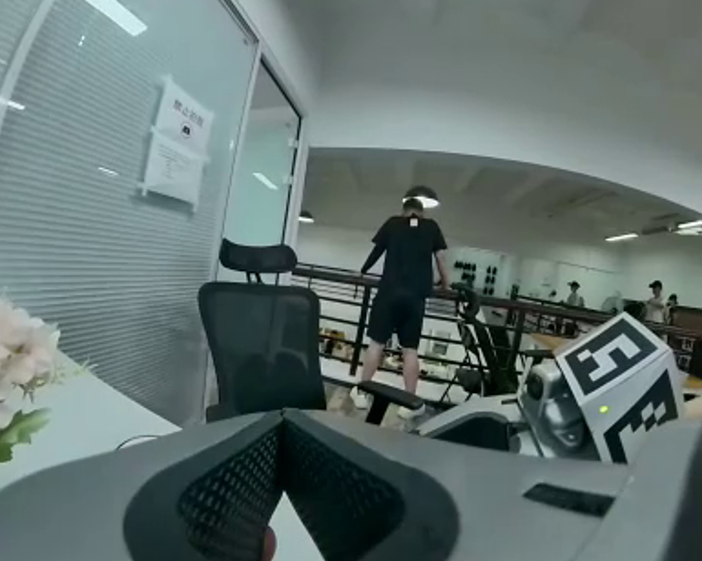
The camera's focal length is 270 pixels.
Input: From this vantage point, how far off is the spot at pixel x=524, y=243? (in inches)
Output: It's about 192.2 inches away.
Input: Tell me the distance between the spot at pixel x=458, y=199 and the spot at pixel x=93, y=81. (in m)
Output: approx 5.246 metres
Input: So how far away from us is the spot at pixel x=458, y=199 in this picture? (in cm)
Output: It's about 489.5 centimetres away.
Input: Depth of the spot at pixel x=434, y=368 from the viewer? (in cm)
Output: It's 342.5 centimetres away.
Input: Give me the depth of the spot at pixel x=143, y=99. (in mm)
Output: Roughly 703 millimetres from the viewpoint.
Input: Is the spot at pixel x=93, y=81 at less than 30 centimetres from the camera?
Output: No
